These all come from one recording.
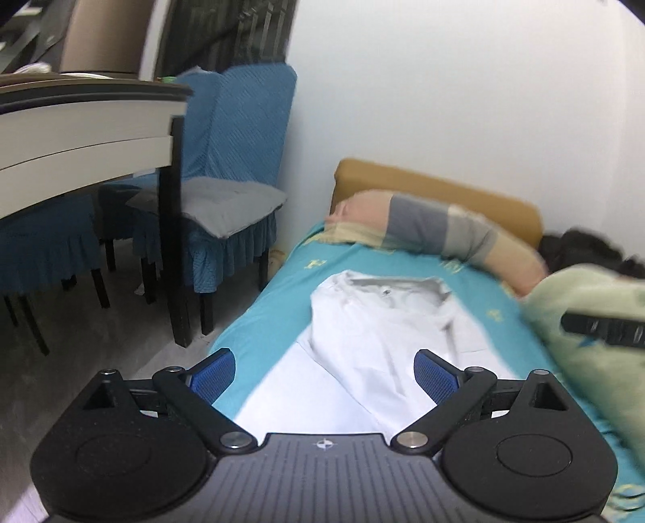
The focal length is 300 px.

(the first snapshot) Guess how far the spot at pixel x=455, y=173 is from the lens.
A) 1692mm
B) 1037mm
B
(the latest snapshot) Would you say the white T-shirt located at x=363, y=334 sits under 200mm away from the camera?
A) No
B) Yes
A
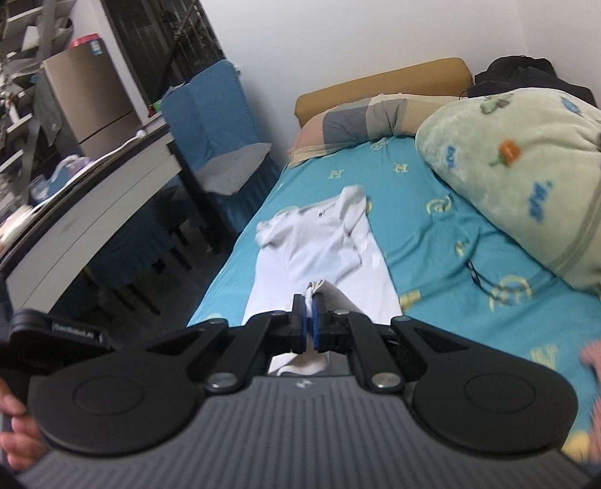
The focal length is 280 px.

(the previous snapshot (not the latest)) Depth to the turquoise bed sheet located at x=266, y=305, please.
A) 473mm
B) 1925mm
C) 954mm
A
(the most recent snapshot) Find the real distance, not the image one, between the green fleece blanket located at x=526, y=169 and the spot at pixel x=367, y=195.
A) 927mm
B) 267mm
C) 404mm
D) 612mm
C
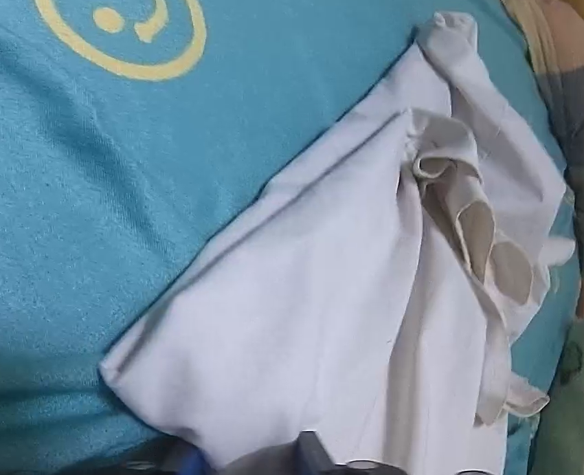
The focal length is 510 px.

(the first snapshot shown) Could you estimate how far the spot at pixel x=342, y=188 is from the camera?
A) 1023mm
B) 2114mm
A
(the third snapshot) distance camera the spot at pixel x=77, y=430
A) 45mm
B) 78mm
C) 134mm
C
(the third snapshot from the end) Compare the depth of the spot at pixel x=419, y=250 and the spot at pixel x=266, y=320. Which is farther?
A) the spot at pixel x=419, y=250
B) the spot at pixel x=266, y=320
A
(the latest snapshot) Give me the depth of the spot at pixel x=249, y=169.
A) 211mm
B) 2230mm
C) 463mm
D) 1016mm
A
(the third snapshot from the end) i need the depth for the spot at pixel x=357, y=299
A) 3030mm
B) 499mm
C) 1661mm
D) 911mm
B
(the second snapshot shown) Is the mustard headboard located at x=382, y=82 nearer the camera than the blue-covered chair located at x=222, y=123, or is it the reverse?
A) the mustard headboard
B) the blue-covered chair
A
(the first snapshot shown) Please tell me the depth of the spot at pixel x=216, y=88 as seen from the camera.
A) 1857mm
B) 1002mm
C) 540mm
B
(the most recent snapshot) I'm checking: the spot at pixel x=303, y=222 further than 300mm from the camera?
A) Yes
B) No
B
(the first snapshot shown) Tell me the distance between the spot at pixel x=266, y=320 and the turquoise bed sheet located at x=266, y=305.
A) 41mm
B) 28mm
A
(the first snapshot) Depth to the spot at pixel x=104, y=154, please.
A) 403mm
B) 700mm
A
